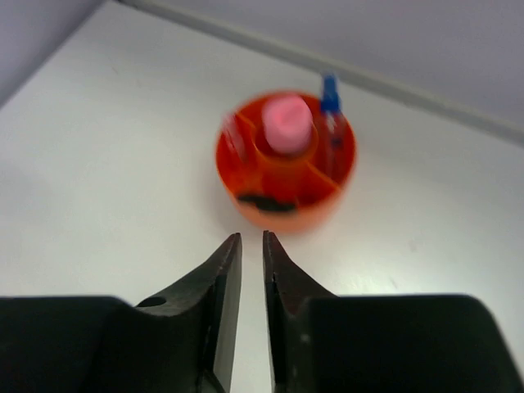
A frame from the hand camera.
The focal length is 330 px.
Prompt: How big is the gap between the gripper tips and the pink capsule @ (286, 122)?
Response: About 15.3cm

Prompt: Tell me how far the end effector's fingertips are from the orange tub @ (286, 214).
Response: About 16.0cm

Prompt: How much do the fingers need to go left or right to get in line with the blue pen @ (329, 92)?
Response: Right: 7.2cm

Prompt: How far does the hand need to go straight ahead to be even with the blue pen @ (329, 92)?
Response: About 20.9cm

